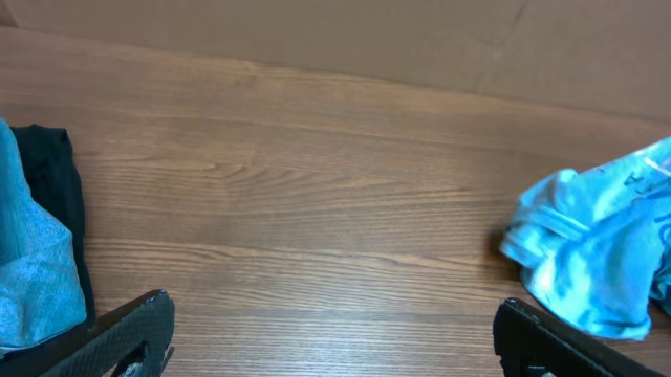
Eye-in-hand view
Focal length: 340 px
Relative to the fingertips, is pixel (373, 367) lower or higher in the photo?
lower
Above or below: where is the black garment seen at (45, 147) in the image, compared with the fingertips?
above
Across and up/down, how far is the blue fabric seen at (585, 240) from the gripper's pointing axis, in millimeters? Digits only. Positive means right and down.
(296, 158)
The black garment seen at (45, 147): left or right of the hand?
left
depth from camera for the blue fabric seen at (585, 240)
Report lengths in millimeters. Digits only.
400
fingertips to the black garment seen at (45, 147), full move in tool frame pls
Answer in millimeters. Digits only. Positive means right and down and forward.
(-306, 44, 266)
